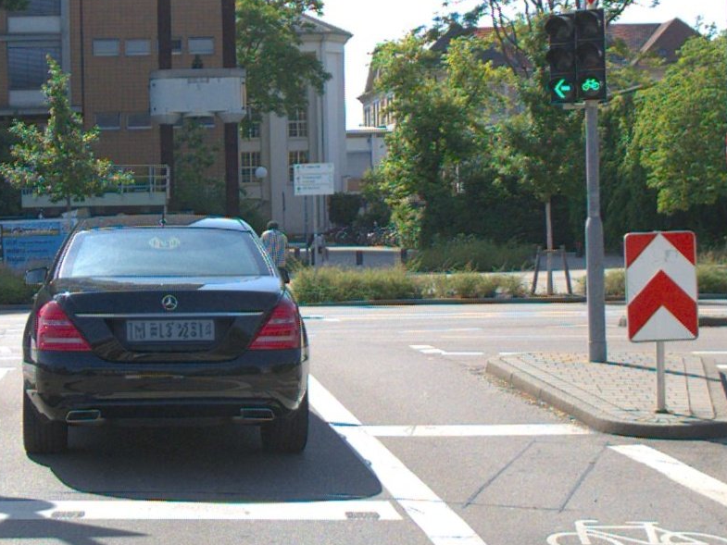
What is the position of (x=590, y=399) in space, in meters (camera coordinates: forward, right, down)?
(11.59, 1.69, 0.90)

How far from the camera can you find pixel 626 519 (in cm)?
785

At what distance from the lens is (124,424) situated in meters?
8.85

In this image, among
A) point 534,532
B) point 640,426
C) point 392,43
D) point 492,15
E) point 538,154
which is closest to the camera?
point 534,532

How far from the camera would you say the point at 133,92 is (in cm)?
7563

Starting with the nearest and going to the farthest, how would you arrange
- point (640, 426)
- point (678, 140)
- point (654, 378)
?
1. point (640, 426)
2. point (654, 378)
3. point (678, 140)

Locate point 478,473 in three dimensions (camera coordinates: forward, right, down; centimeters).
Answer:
(908, 67, 113)

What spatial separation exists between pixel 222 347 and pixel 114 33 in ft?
226

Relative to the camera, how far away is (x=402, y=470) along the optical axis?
9.11m

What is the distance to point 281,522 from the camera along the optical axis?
25.3ft

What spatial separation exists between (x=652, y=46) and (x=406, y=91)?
38.5 feet

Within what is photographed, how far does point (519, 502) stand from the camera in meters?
8.16

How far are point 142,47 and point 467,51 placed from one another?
16.9m

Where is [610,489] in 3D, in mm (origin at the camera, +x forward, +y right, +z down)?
(8683, 1371, 1163)

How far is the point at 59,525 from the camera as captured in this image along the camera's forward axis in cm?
803

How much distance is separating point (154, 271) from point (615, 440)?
3.56 metres

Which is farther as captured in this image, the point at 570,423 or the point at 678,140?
the point at 678,140

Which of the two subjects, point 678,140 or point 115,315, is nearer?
point 115,315

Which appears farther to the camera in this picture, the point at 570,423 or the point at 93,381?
the point at 570,423

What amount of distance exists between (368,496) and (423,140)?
66533mm

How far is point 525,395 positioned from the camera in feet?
42.2

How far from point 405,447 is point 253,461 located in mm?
1358

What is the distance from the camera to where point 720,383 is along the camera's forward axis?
41.9 feet
